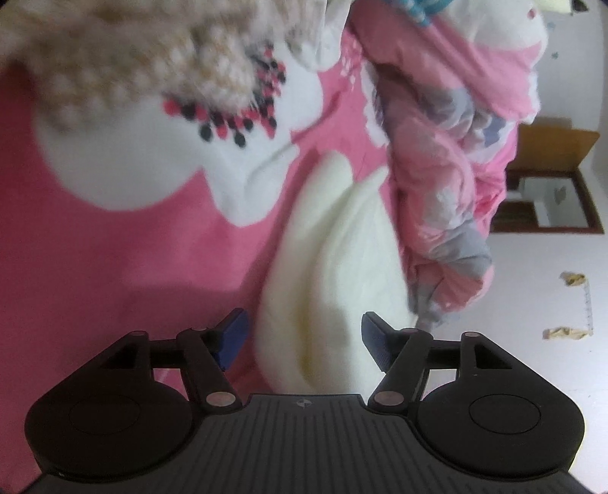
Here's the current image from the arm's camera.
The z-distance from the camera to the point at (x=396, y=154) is 50 cm.
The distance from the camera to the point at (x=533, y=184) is 220 cm.
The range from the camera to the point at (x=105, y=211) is 10 cm.
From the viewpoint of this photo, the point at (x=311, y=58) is 22 cm away.
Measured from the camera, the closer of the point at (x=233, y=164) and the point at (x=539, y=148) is the point at (x=233, y=164).
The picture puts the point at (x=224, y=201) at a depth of 16 cm.
